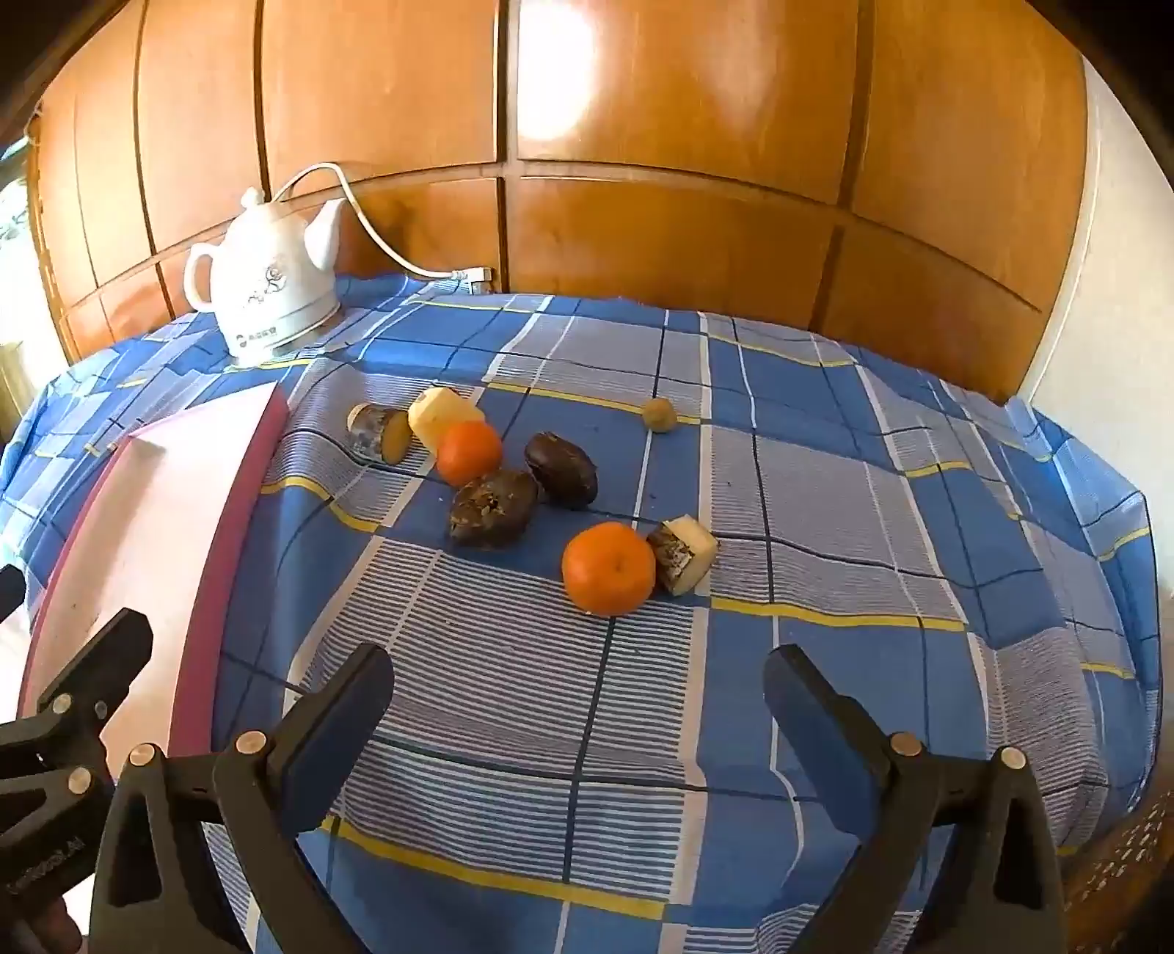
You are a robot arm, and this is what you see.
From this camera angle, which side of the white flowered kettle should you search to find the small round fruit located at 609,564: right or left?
Right
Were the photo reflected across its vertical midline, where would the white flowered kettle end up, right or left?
Right
